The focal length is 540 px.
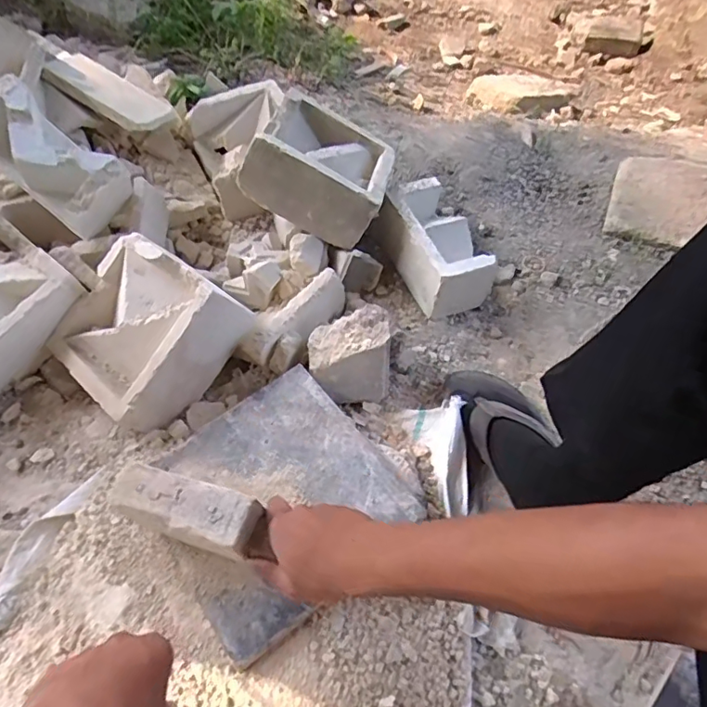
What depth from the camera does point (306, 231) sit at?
32.59 inches

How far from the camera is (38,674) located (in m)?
0.53

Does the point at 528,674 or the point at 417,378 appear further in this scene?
the point at 417,378

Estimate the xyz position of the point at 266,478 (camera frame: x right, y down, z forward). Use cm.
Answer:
(-9.9, 14.3, 61.9)

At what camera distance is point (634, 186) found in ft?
3.04

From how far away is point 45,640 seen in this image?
1.810 feet

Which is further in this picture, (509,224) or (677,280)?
(509,224)

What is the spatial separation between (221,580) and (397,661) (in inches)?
7.74

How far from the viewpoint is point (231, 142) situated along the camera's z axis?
3.281ft

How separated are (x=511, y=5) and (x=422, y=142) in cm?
118.3

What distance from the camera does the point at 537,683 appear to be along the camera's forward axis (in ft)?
1.88

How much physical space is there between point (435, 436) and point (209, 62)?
3.004 ft

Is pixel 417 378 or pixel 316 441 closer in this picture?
pixel 316 441

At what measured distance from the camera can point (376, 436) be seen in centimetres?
72.0

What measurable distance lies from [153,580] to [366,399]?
1.084ft

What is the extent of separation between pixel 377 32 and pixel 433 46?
0.617 feet

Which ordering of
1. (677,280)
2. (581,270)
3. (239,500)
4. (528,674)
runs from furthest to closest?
(581,270) → (528,674) → (239,500) → (677,280)

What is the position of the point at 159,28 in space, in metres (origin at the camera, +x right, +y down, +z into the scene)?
(-0.417, -0.698, 1.160)

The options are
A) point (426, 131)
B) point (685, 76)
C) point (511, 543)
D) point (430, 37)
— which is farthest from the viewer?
point (430, 37)

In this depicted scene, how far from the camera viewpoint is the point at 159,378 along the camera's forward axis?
2.129 ft

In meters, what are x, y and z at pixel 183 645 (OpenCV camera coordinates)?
(-0.166, 0.284, 0.526)

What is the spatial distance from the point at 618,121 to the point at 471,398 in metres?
1.15

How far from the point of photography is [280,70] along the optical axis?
1167 millimetres
